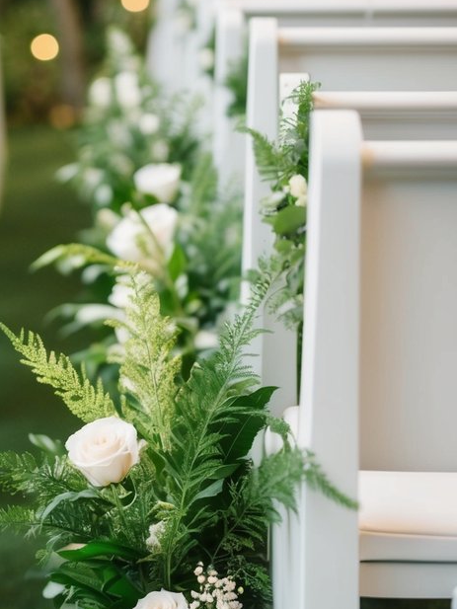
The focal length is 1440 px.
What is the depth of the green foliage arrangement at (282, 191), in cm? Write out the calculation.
Edges: (305, 79), (291, 329)
Physical size ~ 28.3 cm
Size in pixels = sqrt((305 - 291)**2 + (329 - 79)**2) = 250 px
Distance = focal length * physical size / size in pixels = 1440 * 28.3 / 250 = 163.0 cm
